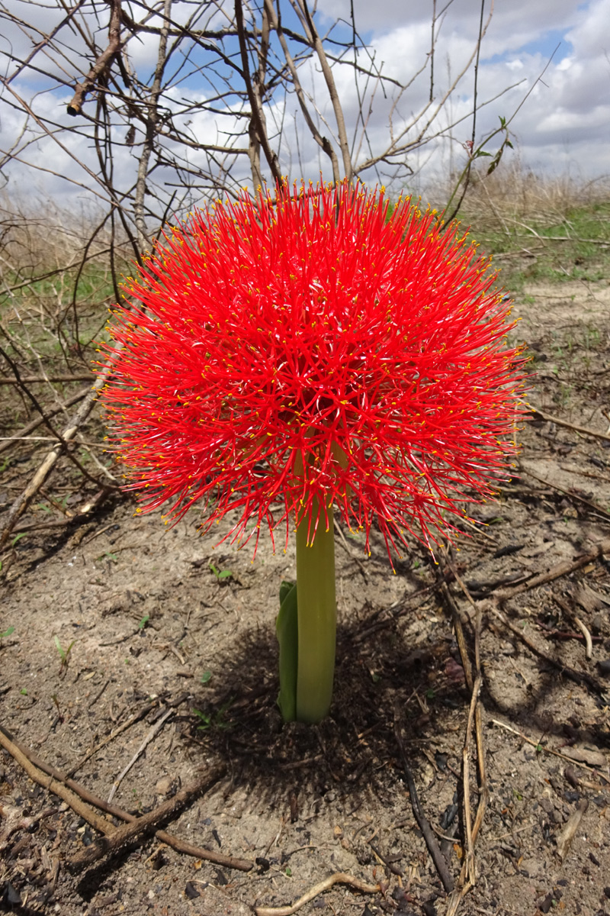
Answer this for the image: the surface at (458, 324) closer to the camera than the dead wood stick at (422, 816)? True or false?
True
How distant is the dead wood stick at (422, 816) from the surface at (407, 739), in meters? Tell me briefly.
0.034 m
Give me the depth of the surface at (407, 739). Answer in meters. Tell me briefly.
Close to 0.295 m.
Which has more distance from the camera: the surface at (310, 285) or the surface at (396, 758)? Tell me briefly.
The surface at (396, 758).
